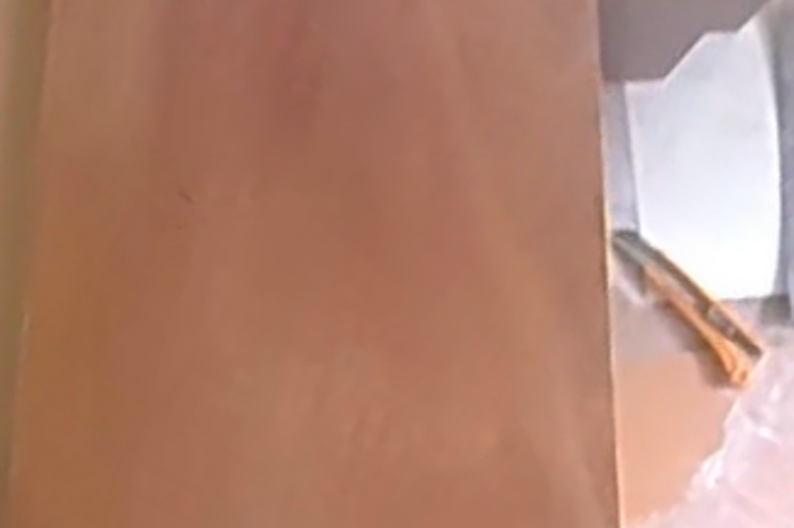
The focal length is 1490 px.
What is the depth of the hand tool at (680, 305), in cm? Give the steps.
Edge pixels: (613, 229), (749, 379)
Actual span across the view ≈ 16.6 cm
Span in the image = √((749 − 613)² + (379 − 229)²) = 202 px
Depth = focal length × actual span ÷ span in the image = 1490 × 16.6 ÷ 202 = 122.4 cm
